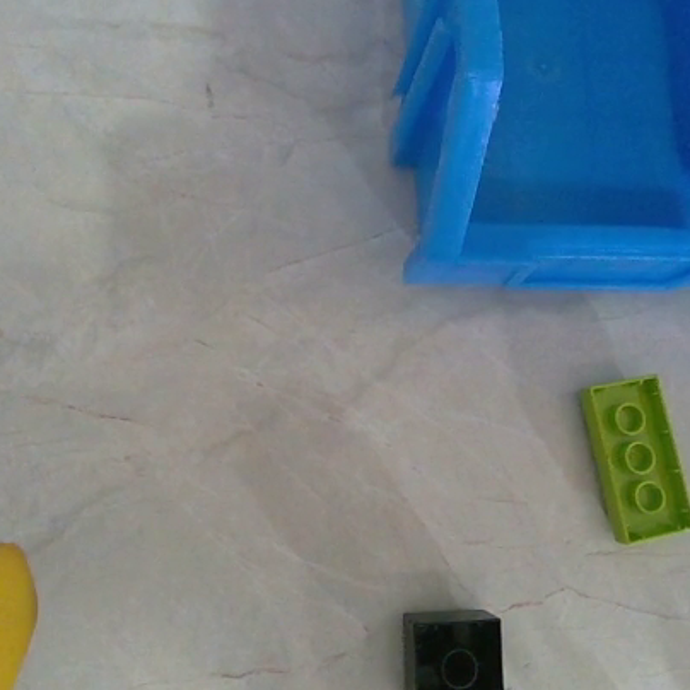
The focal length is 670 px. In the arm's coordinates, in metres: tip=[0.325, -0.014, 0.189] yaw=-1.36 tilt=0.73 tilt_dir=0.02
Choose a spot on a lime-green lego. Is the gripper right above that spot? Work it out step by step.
Lime-green lego: pixel (648, 502)
Where the gripper would land: (291, 532)
Error right in the image ~ 0.143 m
Error up in the image ~ 0.010 m
Image right, in the arm's axes = (cos(yaw), sin(yaw)) = (cos(-1.36), sin(-1.36)) = (0.209, -0.978)
Image up, in the arm's axes = (-sin(yaw), cos(yaw)) = (0.978, 0.209)
Move = error right * image right + error up * image up = 0.143 * (0.209, -0.978) + 0.010 * (0.978, 0.209) = (0.040, -0.138) m
New position = tip + move = (0.325, -0.014) + (0.040, -0.138) = (0.365, -0.152) m
Distance to move = sqrt(0.040**2 + (-0.138)**2) = 0.144 m
Lined up (within 0.02 m)? 0.144 >= 0.02, so no
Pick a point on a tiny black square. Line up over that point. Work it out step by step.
Tiny black square: pixel (450, 648)
Where the gripper would land: (291, 532)
Error right in the image ~ 0.055 m
Error up in the image ~ -0.038 m
Image right, in the arm's axes = (cos(yaw), sin(yaw)) = (cos(-1.36), sin(-1.36)) = (0.209, -0.978)
Image up, in the arm's axes = (-sin(yaw), cos(yaw)) = (0.978, 0.209)
Move = error right * image right + error up * image up = 0.055 * (0.209, -0.978) + (-0.038) * (0.978, 0.209) = (-0.026, -0.062) m
New position = tip + move = (0.325, -0.014) + (-0.026, -0.062) = (0.299, -0.076) m
Distance to move = sqrt((-0.026)**2 + (-0.062)**2) = 0.067 m
Lined up before the move (within 0.02 m)? 0.067 >= 0.02, so no
